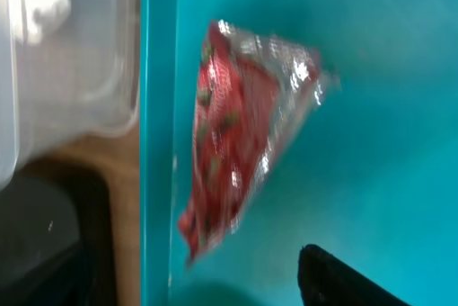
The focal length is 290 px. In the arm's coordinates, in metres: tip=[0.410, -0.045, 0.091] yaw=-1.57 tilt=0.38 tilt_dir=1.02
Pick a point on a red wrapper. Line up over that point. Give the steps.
Red wrapper: pixel (246, 125)
Going straight down, the gripper lands at: (236, 185)
Offset right in the picture ≈ 0.003 m
Offset up in the picture ≈ 0.033 m
Picture right, in the arm's axes = (cos(yaw), sin(yaw)) = (cos(-1.57), sin(-1.57)) = (0.001, -1.000)
Picture up, in the arm's axes = (-sin(yaw), cos(yaw)) = (1.000, 0.001)
Move = offset right × picture right + offset up × picture up = 0.003 × (0.001, -1.000) + 0.033 × (1.000, 0.001) = (0.033, -0.003) m
Goal = tip + move = (0.410, -0.045) + (0.033, -0.003) = (0.443, -0.048) m
Length of the move = √(0.033² + (-0.003)²) = 0.033 m
Lined up before moving (within 0.02 m)? 0.033 ≥ 0.02, so no
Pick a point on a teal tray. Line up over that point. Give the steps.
Teal tray: pixel (395, 97)
Going straight down, the gripper lands at: (236, 185)
Offset right in the picture ≈ 0.073 m
Offset up in the picture ≈ 0.049 m
Picture right, in the arm's axes = (cos(yaw), sin(yaw)) = (cos(-1.57), sin(-1.57)) = (0.001, -1.000)
Picture up, in the arm's axes = (-sin(yaw), cos(yaw)) = (1.000, 0.001)
Move = offset right × picture right + offset up × picture up = 0.073 × (0.001, -1.000) + 0.049 × (1.000, 0.001) = (0.049, -0.073) m
Goal = tip + move = (0.410, -0.045) + (0.049, -0.073) = (0.459, -0.118) m
Length of the move = √(0.049² + (-0.073)²) = 0.088 m
Lined up before moving (within 0.02 m)? 0.088 ≥ 0.02, so no
